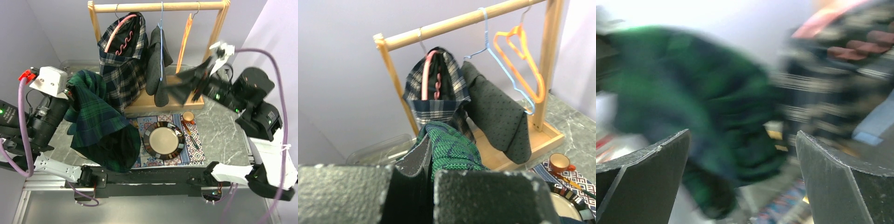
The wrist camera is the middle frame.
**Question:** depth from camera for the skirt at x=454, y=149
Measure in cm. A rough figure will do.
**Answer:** The depth is 10 centimeters.

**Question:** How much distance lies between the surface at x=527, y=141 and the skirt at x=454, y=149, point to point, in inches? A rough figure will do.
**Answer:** Just about 18 inches.

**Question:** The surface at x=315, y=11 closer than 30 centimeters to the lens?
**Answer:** no

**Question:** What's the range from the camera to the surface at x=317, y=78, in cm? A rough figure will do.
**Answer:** Estimated at 63 centimeters.

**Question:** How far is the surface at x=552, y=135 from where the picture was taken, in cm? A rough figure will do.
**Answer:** It's about 78 centimeters away.

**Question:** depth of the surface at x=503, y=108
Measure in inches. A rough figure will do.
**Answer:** Around 20 inches.

